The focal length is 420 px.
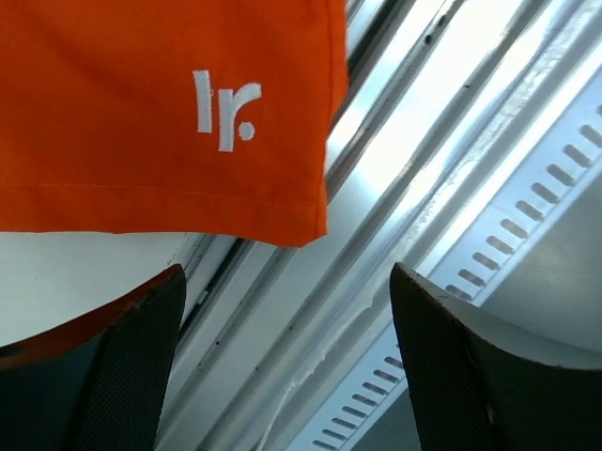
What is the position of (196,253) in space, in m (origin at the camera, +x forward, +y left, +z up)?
(0.208, 0.052, -0.014)

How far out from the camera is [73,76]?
164 millimetres

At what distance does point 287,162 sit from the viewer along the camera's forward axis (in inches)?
7.32

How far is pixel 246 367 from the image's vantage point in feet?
0.789

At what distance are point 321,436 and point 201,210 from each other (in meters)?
0.171

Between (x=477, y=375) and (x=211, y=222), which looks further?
(x=211, y=222)

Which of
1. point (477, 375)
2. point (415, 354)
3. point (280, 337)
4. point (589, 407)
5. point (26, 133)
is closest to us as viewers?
point (589, 407)

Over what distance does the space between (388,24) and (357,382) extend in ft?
0.638

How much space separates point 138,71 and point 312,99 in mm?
71

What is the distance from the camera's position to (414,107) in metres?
0.189

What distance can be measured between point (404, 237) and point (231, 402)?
5.56 inches

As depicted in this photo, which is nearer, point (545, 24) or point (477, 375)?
point (477, 375)

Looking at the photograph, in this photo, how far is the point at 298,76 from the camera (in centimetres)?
17.1

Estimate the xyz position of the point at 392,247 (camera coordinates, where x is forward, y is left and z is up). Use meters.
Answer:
(0.218, -0.047, -0.011)

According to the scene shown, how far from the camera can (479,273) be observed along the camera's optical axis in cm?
22.9

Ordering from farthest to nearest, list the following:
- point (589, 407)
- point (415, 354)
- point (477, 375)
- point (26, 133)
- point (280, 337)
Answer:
point (280, 337), point (26, 133), point (415, 354), point (477, 375), point (589, 407)

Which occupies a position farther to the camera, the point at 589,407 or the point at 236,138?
the point at 236,138

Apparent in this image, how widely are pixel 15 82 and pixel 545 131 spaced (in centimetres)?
23.3

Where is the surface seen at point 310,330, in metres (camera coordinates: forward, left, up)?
(0.235, -0.005, -0.058)

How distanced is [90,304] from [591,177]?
0.858ft

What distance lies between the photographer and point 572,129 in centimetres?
20.0

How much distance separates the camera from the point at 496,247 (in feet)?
0.732

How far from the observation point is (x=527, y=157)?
20.4cm
